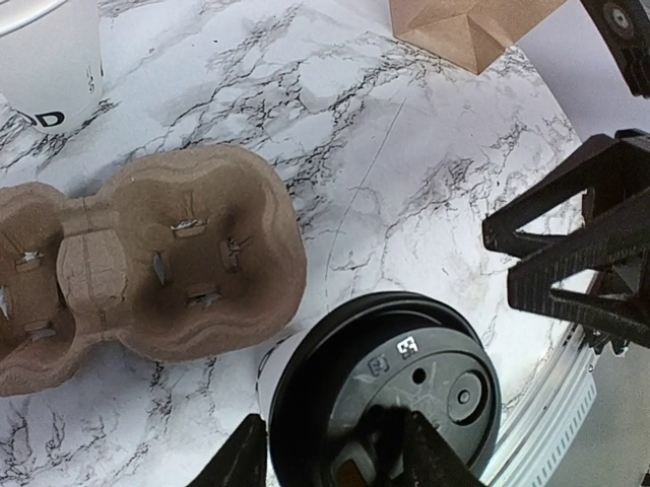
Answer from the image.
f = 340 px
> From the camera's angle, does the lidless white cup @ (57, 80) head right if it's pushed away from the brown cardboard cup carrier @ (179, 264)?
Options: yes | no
no
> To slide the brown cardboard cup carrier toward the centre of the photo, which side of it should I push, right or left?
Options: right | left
left
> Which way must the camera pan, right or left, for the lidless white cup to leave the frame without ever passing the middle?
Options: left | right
right
